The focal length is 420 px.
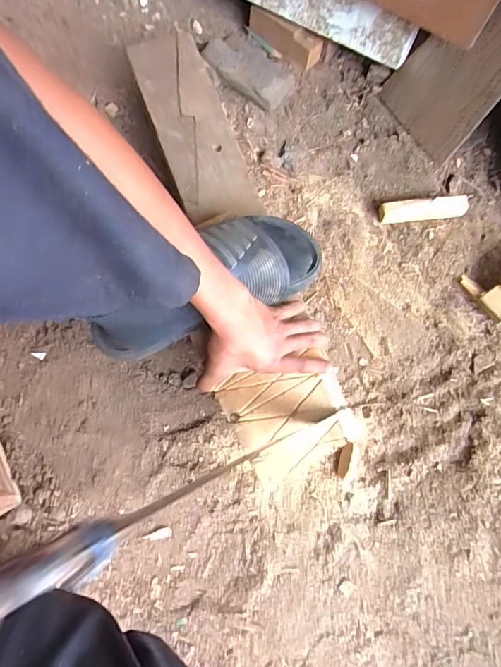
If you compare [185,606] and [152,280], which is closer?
[152,280]

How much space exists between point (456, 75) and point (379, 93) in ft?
0.442

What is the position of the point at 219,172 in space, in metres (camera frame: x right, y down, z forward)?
(-0.042, -0.217, 0.568)

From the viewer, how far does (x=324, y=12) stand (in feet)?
2.119

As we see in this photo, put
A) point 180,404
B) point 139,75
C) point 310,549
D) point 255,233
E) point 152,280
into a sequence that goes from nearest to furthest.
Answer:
point 152,280 < point 255,233 < point 310,549 < point 180,404 < point 139,75

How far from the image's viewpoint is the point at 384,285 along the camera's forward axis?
24.26 inches

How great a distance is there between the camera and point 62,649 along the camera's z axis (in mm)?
255

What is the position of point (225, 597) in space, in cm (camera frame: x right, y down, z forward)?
(-2.9, 30.4, 48.5)

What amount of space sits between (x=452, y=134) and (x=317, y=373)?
457 mm

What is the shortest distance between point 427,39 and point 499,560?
713 mm

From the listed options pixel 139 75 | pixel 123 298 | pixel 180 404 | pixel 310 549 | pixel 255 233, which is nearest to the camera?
pixel 123 298

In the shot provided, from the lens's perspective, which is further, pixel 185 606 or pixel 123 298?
pixel 185 606

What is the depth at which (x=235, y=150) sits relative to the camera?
0.570 metres

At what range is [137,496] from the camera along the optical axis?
1.705ft

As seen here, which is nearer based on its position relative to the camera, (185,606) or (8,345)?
(185,606)

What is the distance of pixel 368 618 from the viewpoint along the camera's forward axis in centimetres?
48.3

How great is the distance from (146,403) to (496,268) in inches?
21.36

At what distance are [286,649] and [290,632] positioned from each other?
17mm

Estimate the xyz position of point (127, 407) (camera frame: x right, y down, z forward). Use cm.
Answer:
(-16.3, 9.8, 55.7)

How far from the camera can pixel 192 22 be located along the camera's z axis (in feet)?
2.478

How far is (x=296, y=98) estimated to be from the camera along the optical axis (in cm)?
70.9

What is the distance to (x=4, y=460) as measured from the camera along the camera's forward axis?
0.521 meters

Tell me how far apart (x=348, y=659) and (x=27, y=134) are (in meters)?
0.571
